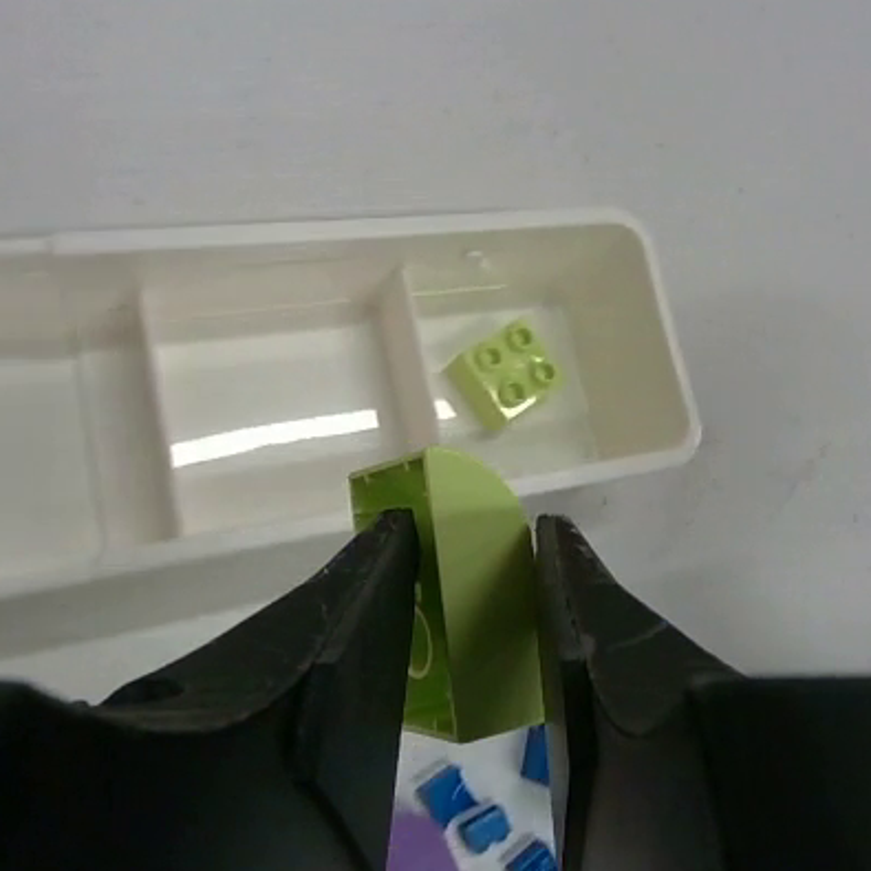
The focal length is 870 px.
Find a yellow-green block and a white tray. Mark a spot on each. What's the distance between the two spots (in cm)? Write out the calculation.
Yellow-green block: at (506, 375), depth ≈ 32.6 cm
White tray: at (60, 409), depth ≈ 28.5 cm
Offset in the image plane ≈ 14.8 cm
Depth offset = 32.6 - 28.5 = 4.1 cm
Total distance = sqrt(offset in the image plane^2 + depth offset^2) = sqrt(14.8^2 + 4.1^2) = 15.4 cm
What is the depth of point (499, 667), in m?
0.146
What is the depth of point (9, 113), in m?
0.302
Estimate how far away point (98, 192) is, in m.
0.307
